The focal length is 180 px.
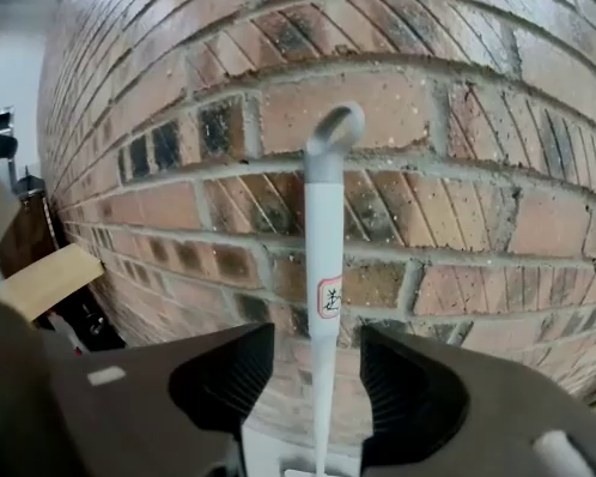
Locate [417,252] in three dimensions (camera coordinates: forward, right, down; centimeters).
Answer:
(10.7, 8.0, 0.9)

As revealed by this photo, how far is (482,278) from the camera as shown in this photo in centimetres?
9.5

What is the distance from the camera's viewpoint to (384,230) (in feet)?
0.362

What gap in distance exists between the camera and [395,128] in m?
0.085

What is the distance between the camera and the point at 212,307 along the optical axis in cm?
21.5

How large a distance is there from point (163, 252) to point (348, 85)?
263mm

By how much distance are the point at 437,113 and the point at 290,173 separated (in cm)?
9.8

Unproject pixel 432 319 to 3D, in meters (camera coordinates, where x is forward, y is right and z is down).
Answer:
(0.121, 0.111, 0.069)

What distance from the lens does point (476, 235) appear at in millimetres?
88

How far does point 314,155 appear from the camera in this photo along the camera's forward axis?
82 mm

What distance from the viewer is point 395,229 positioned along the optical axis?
10.7cm

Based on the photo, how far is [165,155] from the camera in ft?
0.493

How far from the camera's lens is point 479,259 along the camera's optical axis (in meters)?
0.092

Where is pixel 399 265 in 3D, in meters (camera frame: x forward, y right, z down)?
(0.115, 0.071, 0.019)

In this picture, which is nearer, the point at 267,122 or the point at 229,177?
the point at 267,122

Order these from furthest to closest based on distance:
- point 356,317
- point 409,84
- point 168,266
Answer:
point 168,266 → point 356,317 → point 409,84

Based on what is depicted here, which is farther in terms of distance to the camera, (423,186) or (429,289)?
(429,289)

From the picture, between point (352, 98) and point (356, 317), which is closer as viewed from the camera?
point (352, 98)

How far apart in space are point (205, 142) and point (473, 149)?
18.9 centimetres

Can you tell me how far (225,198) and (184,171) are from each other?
0.053 m

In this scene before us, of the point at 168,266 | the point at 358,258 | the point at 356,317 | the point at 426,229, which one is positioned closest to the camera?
the point at 426,229

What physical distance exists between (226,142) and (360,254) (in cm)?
13.0
